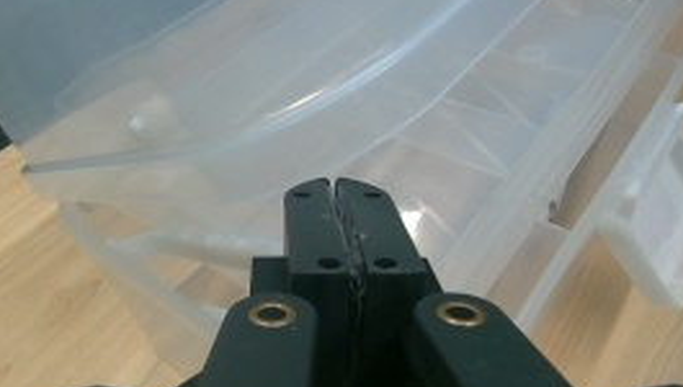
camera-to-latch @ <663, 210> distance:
9.2 inches.
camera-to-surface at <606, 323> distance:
11.0 inches.
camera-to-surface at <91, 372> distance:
10.7 inches.
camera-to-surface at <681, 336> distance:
10.8 inches.
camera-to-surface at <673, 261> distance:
9.1 inches.
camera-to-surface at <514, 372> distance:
2.6 inches.
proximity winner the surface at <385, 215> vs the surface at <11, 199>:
The surface at <385, 215>.
